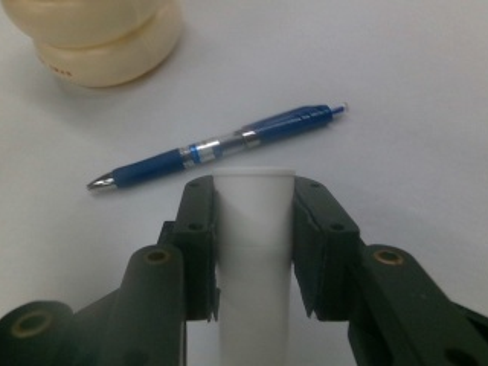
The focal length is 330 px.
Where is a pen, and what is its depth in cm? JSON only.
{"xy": [220, 150], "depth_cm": 18.0}
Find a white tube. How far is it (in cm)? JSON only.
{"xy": [253, 229], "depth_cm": 9.1}
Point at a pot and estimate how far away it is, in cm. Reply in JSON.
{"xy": [98, 38], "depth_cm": 18.8}
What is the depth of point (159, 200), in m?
0.178
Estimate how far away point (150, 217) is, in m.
0.174
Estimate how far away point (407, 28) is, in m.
0.217
